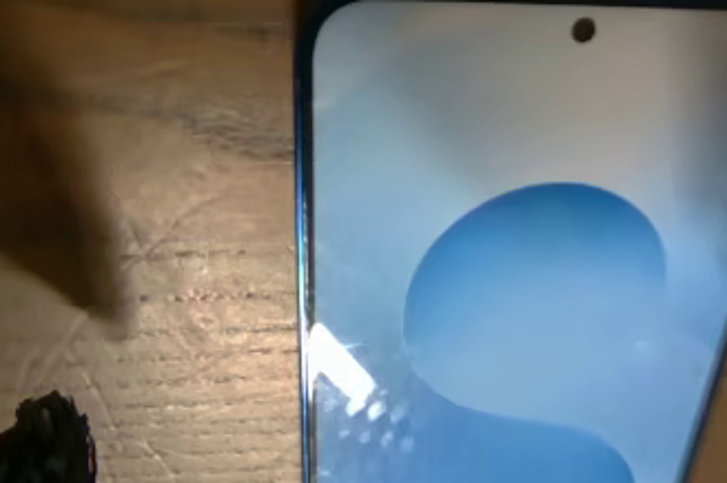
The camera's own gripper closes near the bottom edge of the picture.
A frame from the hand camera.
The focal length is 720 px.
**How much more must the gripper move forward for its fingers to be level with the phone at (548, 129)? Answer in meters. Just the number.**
0.025

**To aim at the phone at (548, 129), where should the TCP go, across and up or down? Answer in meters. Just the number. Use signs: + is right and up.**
(+0.018, +0.038)

